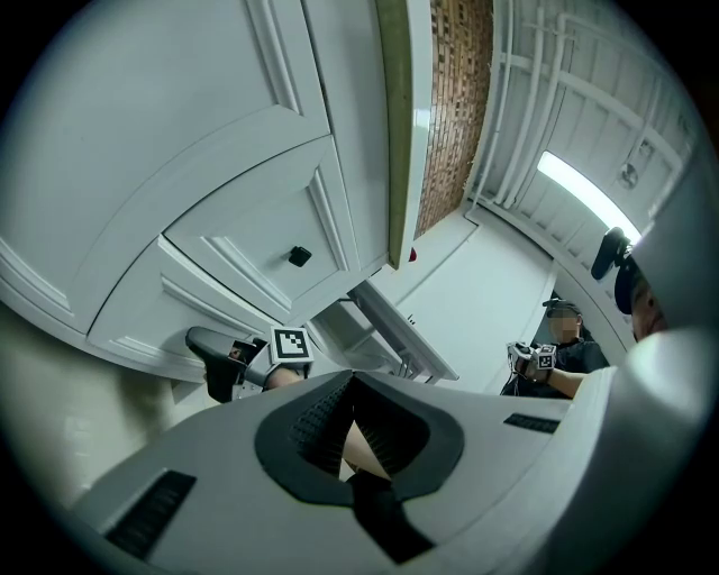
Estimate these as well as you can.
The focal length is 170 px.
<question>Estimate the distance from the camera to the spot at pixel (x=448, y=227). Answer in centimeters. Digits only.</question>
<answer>154.5</answer>
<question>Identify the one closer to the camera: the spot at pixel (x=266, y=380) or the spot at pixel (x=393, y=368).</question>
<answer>spot at pixel (x=266, y=380)</answer>
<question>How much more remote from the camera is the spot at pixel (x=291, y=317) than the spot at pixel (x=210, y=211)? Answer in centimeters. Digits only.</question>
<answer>20.3</answer>
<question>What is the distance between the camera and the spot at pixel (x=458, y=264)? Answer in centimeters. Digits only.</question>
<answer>132.9</answer>
